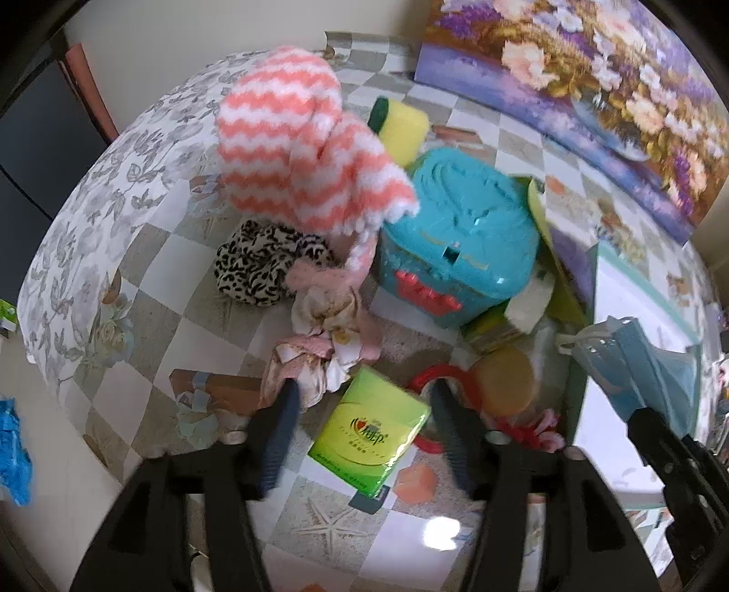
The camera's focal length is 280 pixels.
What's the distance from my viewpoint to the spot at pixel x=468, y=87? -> Around 0.284 m.
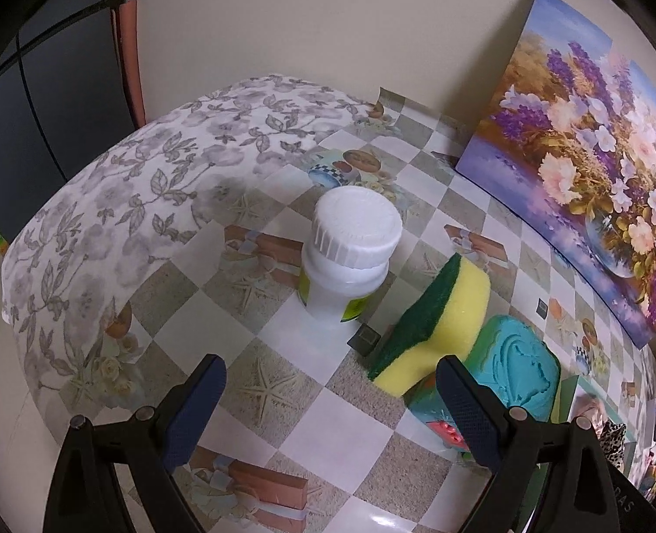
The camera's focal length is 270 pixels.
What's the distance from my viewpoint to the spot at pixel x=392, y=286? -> Around 0.244 m.
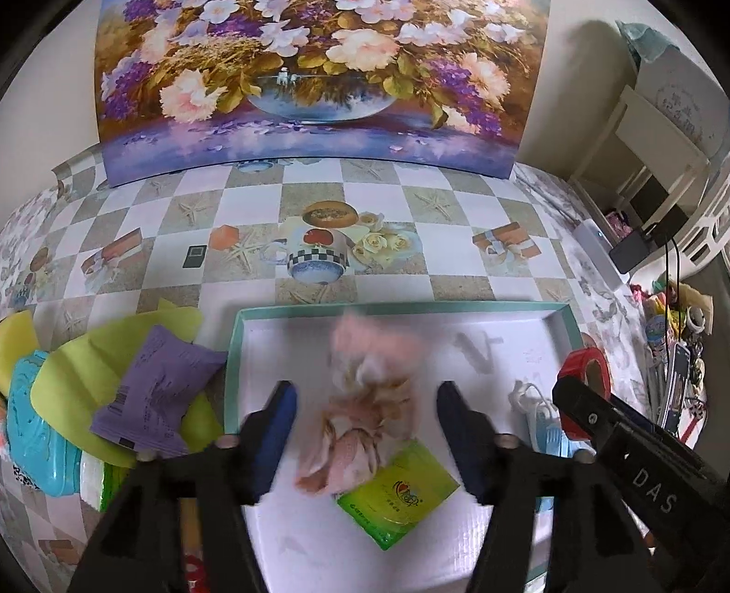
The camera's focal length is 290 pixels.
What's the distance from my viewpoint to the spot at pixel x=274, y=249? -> Around 0.239 m.
